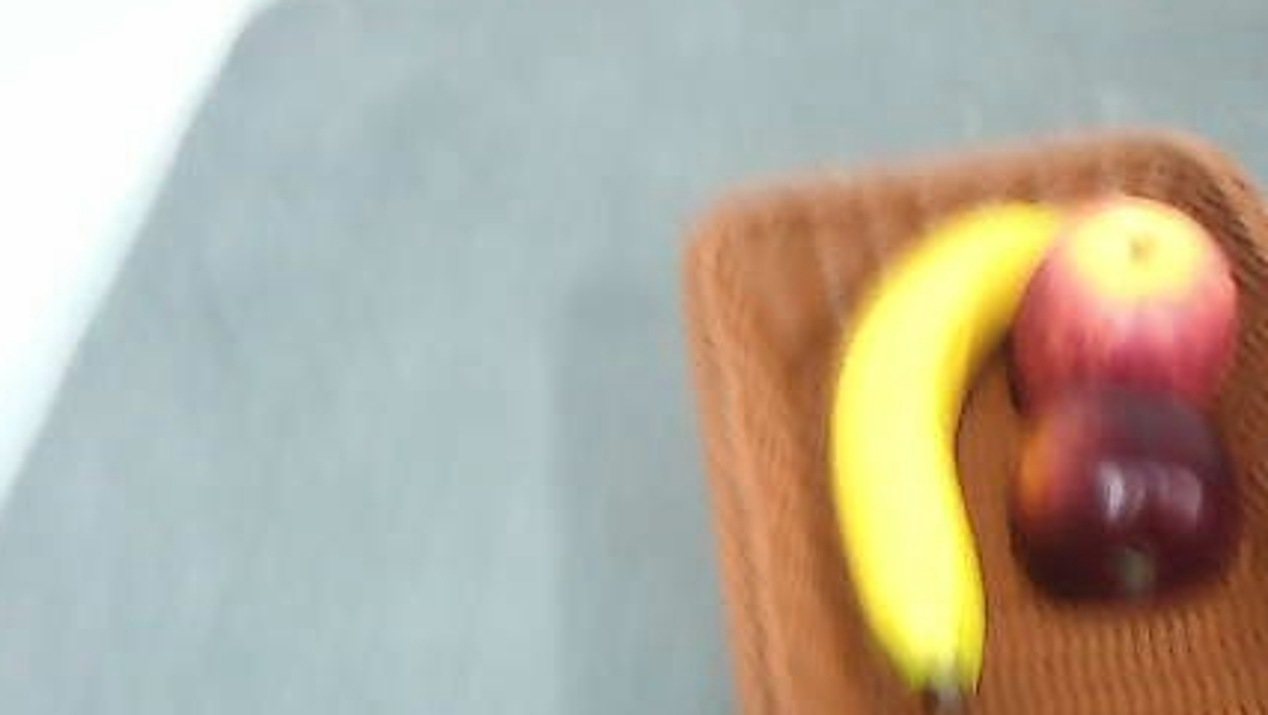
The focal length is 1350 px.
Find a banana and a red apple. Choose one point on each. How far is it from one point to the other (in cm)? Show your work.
Banana: at (933, 317), depth ≈ 43.2 cm
Red apple: at (1132, 293), depth ≈ 40.0 cm
Difference in the image plane ≈ 5.6 cm
Depth difference = 43.2 - 40.0 = 3.2 cm
Distance = sqrt(difference in the image plane^2 + depth difference^2) = sqrt(5.6^2 + 3.2^2) = 6.4 cm
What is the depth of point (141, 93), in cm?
74.7
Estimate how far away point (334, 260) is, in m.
0.561
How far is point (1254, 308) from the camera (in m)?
0.429
